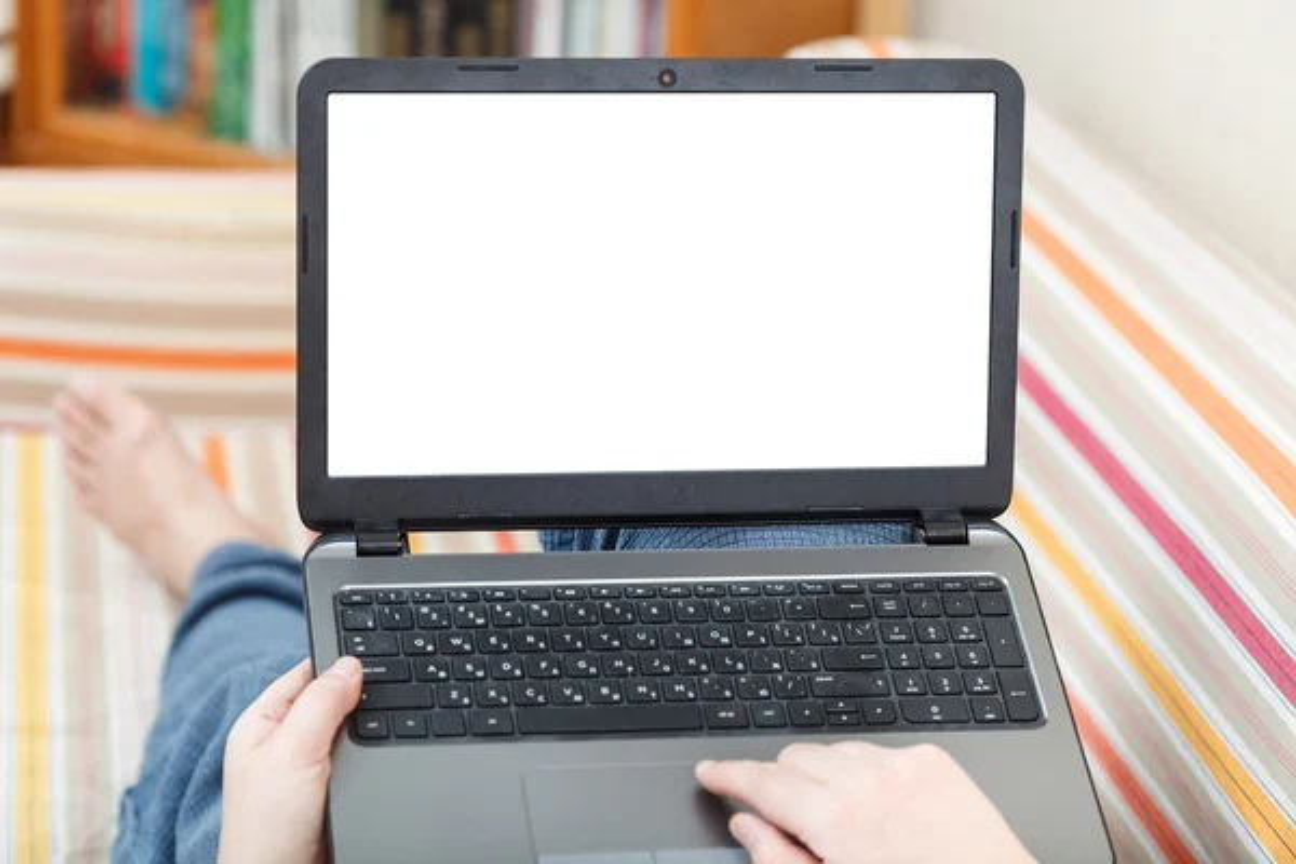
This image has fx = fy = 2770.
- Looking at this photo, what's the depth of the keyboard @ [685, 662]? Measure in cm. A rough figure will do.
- It's 138 centimeters away.
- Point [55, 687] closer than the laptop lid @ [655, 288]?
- No.
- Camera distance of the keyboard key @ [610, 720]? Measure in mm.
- 1352 millimeters.
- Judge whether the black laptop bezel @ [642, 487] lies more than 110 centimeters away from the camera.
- Yes.
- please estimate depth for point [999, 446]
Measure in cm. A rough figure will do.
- Somewhere near 148 centimeters.
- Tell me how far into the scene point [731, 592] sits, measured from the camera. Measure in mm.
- Somewhere near 1422 millimeters.
